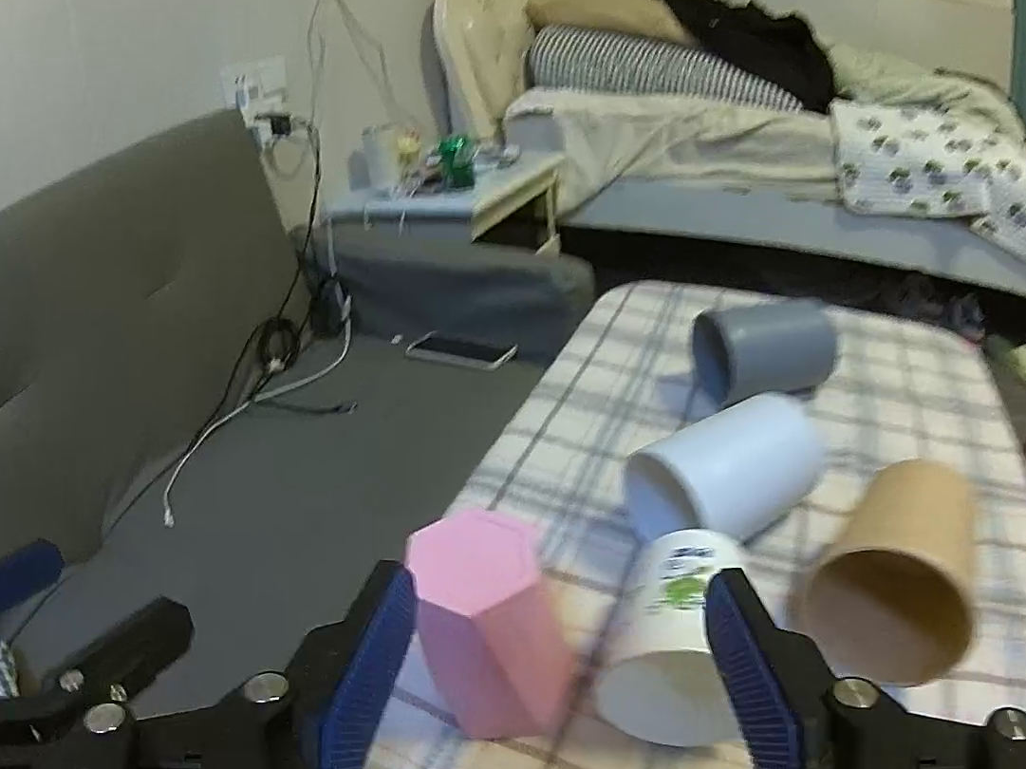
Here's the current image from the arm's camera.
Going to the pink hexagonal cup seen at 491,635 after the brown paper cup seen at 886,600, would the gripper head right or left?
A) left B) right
A) left
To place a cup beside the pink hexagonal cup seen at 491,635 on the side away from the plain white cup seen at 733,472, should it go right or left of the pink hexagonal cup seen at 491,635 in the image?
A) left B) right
A) left
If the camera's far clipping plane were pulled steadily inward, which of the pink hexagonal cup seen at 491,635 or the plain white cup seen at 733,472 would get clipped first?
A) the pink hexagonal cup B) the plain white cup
B) the plain white cup
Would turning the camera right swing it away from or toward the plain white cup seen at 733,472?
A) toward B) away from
A) toward
